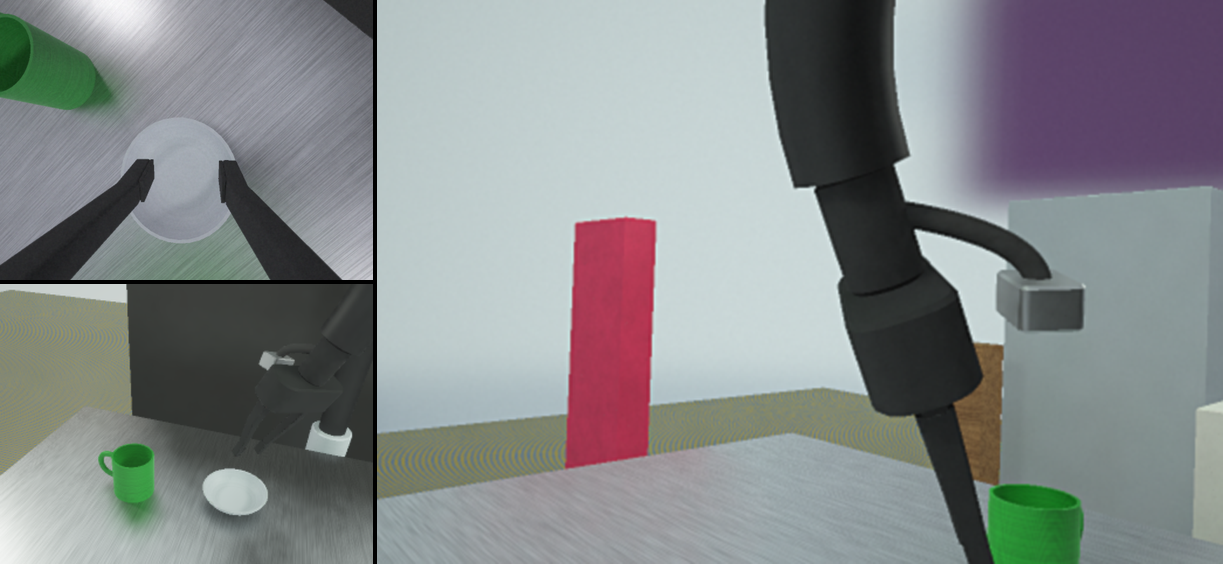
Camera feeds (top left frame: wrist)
Question: how far away is pixel (x=136, y=265) from the camera in this shot
I need it in cm. Just the number.
Answer: 24.6

Question: Looking at this photo, would you say pixel (x=24, y=163) is nearer to the camera than pixel (x=179, y=155)? (yes/no)
Answer: No.

Question: Guess how far the mug at (x=45, y=72) is from the lens. I need it in cm. Just the number.
Answer: 21.0

Question: Determine whether pixel (x=134, y=33) or pixel (x=288, y=24) is closer to the camera.
Answer: pixel (x=288, y=24)

Question: Please tell me the depth of the bowl at (x=180, y=180) as seen from the camera. I need it in cm. Just the number.
Answer: 23.1

Question: Measure the bowl at (x=180, y=180) to the mug at (x=45, y=72), straight line. I need it in cm. Just the number.
Answer: 15.7

Question: What's the depth to pixel (x=324, y=247) (cm)? Just the number.
Answer: 19.5

